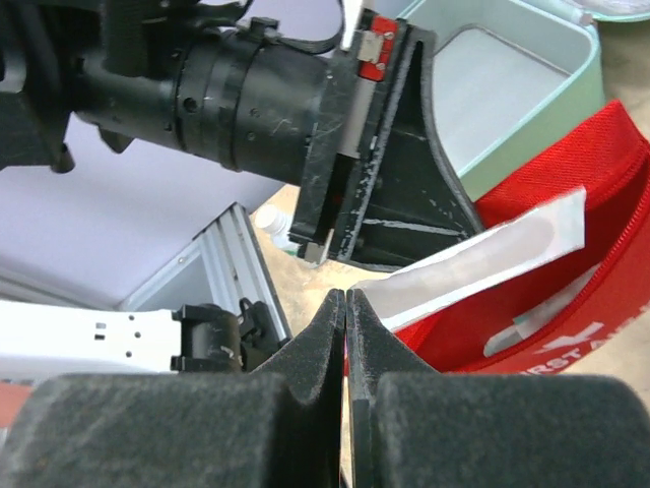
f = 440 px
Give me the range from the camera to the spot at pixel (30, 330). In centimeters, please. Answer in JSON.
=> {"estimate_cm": 35.0}
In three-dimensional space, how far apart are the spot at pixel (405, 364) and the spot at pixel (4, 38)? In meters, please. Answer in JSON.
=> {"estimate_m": 0.171}
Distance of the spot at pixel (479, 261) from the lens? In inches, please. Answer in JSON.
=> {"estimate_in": 5.9}
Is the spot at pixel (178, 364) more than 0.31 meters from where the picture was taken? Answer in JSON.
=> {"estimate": true}
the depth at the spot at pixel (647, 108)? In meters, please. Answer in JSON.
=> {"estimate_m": 0.409}
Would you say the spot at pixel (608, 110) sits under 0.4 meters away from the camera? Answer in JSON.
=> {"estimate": true}
